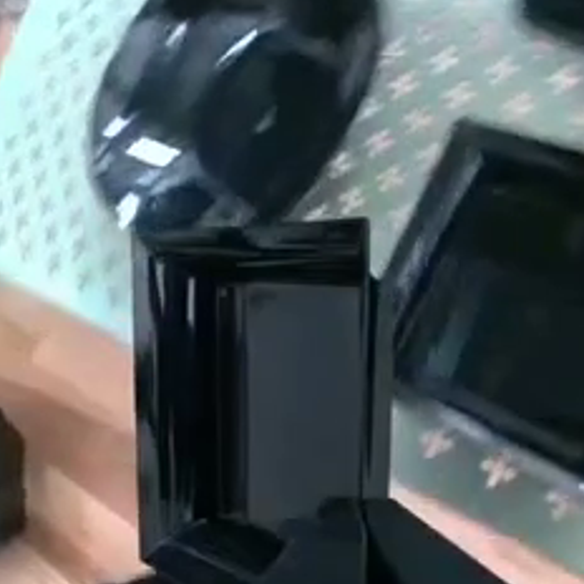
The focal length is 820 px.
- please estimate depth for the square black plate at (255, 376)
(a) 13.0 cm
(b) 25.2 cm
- a
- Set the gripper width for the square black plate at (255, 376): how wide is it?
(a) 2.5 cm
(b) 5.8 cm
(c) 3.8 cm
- c
